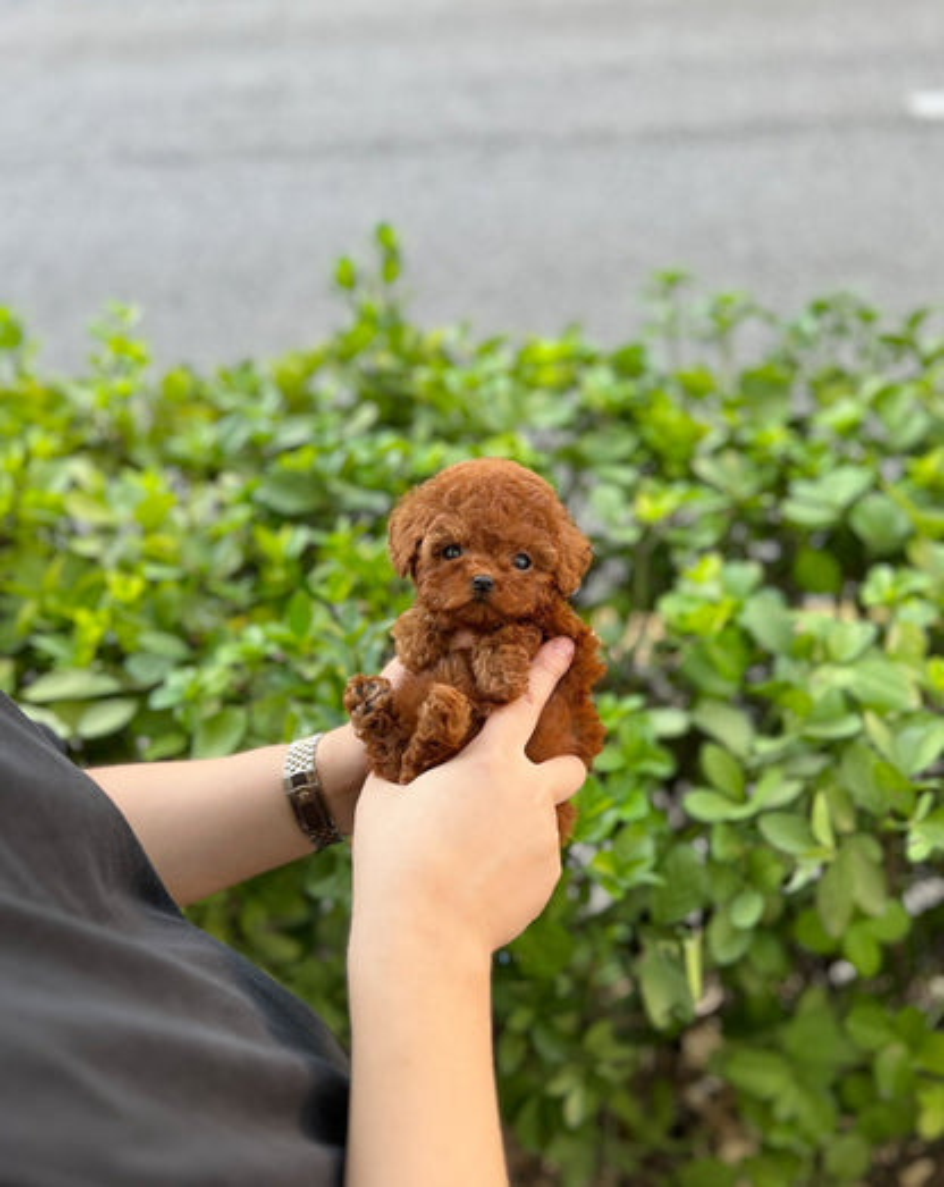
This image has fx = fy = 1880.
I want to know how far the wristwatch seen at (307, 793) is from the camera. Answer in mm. 926 millimetres
